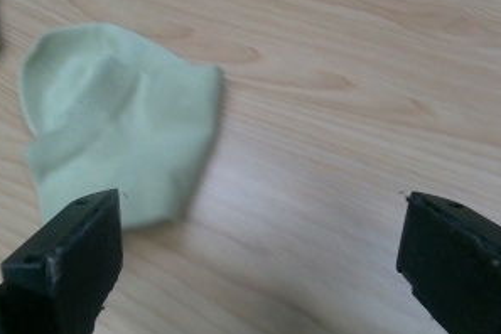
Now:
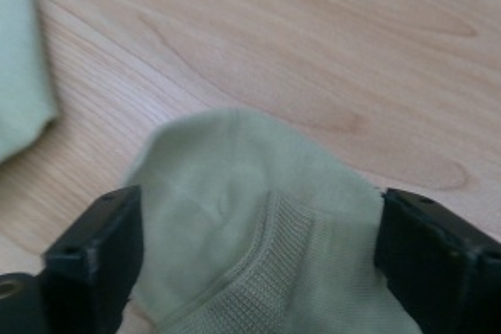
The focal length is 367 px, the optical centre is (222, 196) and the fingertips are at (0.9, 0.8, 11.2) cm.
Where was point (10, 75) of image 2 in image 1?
out of view
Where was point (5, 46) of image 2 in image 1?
out of view
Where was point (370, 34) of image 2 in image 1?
out of view
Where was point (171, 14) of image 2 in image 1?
out of view
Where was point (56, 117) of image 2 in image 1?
out of view
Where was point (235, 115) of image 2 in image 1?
[97, 26]
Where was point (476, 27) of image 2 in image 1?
out of view
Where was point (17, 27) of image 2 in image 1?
out of view
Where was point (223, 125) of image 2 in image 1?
[90, 32]
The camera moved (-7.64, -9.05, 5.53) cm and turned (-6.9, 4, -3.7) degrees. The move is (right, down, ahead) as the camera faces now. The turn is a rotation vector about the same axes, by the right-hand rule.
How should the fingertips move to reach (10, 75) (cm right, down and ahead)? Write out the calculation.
Match in image 1: out of view, so can't triangulate
Depth ≈ 13.1 cm
Right of the camera = (x - centre x) · depth / focal length = (10 - 222) · 13.1 / 367 = -7.6 cm
Down from the camera = (y - centre y) · depth / focal length = (75 - 196) · 13.1 / 367 = -4.3 cm
Offset = (right, down, depth) - fingertips = (-7.6, -4.3, 13.1) - (0.9, 0.8, 11.2) = (-8.5, -5.1, 1.9) cm
Would closing now pinch that exact spot? no
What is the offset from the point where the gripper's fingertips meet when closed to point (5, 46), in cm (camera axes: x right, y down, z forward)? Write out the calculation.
Match in image 1: out of view, so can't triangulate
Depth ≈ 13.3 cm
Right of the camera = (x - centre x) · depth / focal length = (5 - 222) · 13.3 / 367 = -7.9 cm
Down from the camera = (y - centre y) · depth / focal length = (46 - 196) · 13.3 / 367 = -5.4 cm
Offset = (right, down, depth) - fingertips = (-7.9, -5.4, 13.3) - (0.9, 0.8, 11.2) = (-8.8, -6.2, 2.1) cm
Would closing now pinch that exact spot? no
